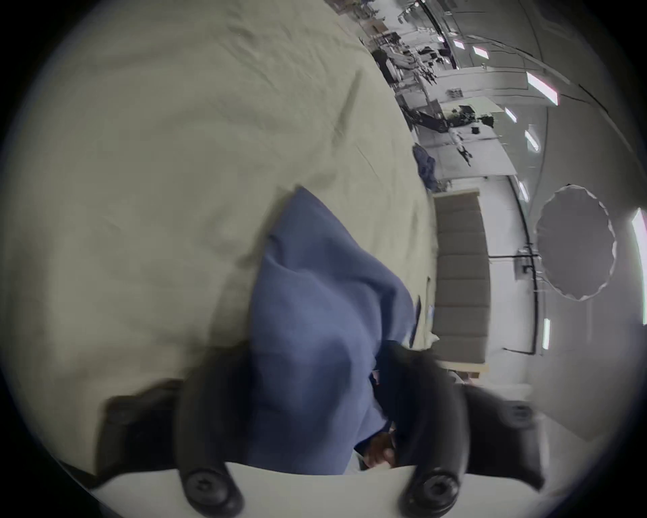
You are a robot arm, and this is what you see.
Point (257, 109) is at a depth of 10.2 centimetres.
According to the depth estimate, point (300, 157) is 13.6 centimetres from the camera.
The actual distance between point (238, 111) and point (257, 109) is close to 1.7 centimetres.
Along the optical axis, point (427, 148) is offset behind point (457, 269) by 185.8 centimetres.
